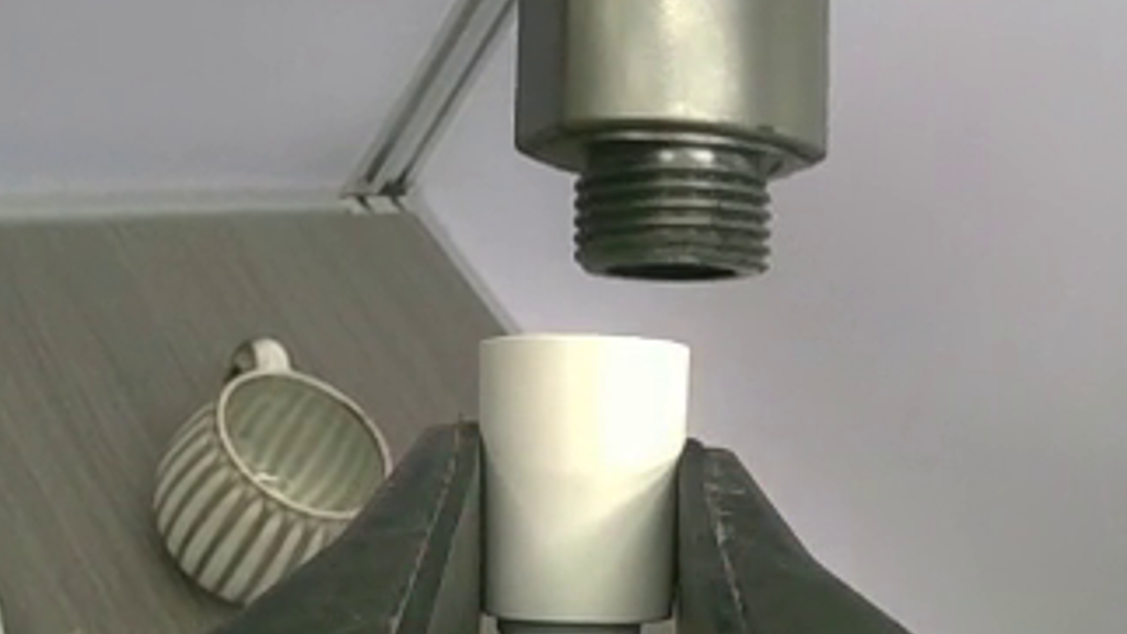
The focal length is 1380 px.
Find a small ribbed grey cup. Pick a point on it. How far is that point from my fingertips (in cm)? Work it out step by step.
Where the fingertips would meet: at (577, 476), depth ≈ 14.9 cm
Small ribbed grey cup: at (243, 488), depth ≈ 57.3 cm
Forward = object depth - fingertip depth = 57.3 - 14.9 = 42.4 cm
Right of the fingertips ≈ -14.8 cm
Down from the fingertips ≈ 5.6 cm
Straight-line distance = √(forward² + right² + down²) = √(42.4² + (-14.8)² + 5.6²) = 45.3 cm
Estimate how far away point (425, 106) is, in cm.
95.4
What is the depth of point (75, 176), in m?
0.819
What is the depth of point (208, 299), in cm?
75.7
